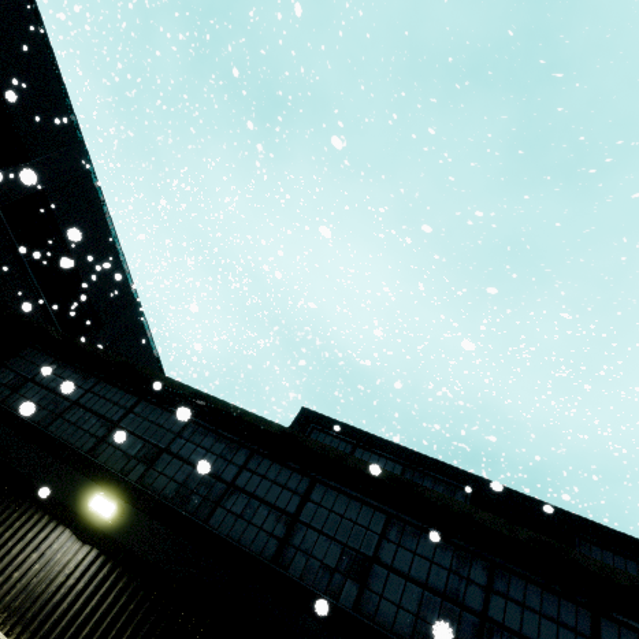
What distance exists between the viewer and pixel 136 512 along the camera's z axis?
6.87 m

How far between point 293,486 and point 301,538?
2.65ft

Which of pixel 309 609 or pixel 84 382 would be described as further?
pixel 84 382

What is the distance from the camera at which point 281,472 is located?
7493 mm

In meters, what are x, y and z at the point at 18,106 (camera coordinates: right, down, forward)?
(-10.59, -7.49, 14.11)

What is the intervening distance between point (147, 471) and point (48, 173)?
44.6 feet

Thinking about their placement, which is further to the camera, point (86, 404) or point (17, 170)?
point (17, 170)

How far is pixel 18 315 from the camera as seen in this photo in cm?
1048

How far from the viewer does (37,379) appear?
922 centimetres

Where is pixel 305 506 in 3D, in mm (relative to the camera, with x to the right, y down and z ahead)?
(-243, 2871, 7058)

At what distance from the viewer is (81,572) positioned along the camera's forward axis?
624 centimetres

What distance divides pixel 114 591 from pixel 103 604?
17 cm

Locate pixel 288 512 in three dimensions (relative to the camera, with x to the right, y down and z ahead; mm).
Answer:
(-514, 2934, 6995)

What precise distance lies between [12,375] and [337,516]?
7.59 meters

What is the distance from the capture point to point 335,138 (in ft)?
15.4

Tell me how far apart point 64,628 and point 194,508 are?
2.08m

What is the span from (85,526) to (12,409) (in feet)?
11.4

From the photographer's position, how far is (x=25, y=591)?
6070mm

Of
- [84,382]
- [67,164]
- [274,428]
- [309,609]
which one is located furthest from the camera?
[67,164]

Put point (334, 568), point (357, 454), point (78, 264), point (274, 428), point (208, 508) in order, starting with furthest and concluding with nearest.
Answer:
1. point (78, 264)
2. point (357, 454)
3. point (274, 428)
4. point (208, 508)
5. point (334, 568)

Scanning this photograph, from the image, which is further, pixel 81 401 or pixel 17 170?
pixel 17 170

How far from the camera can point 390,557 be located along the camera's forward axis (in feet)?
21.3

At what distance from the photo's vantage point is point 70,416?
8.46 meters
